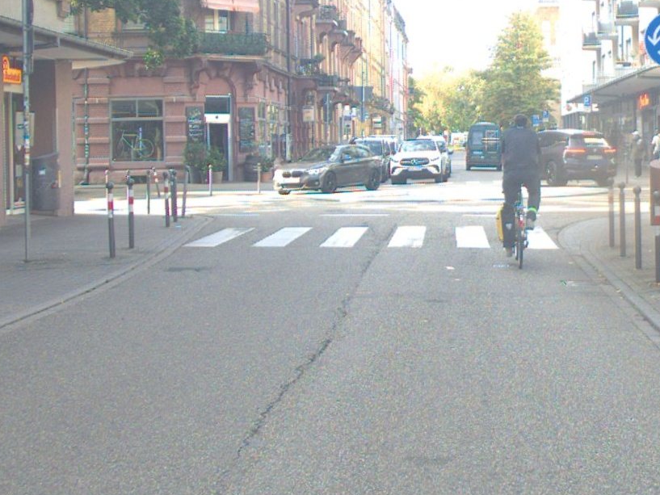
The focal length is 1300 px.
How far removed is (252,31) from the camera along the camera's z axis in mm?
50209

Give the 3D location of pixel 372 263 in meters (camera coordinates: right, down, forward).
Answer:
(0.54, 0.19, 16.69)

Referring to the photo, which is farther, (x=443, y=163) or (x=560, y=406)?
(x=443, y=163)

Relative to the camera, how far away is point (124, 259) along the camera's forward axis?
56.7 feet

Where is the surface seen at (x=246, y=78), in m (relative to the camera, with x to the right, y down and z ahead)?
(-3.15, -6.14, 49.97)

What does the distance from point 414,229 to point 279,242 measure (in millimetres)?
3136

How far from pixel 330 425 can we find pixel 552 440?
4.19ft

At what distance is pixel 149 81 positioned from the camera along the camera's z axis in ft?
159

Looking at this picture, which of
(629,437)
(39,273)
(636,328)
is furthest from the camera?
(39,273)

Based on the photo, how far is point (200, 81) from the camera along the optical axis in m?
48.7

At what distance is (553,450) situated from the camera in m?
6.58

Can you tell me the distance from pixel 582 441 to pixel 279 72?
50.6m

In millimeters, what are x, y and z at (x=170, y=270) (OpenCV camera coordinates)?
(-1907, 256, 16099)

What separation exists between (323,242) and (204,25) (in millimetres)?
30367

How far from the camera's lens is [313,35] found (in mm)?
71975

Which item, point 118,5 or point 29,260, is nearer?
point 29,260

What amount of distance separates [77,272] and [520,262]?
17.8 feet

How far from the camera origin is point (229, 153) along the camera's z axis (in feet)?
165

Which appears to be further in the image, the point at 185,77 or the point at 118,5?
the point at 185,77

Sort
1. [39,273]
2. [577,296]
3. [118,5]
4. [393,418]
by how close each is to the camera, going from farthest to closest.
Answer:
1. [118,5]
2. [39,273]
3. [577,296]
4. [393,418]

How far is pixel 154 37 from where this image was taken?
44736mm

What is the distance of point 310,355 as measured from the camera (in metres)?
9.69

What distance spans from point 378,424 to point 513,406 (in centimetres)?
89
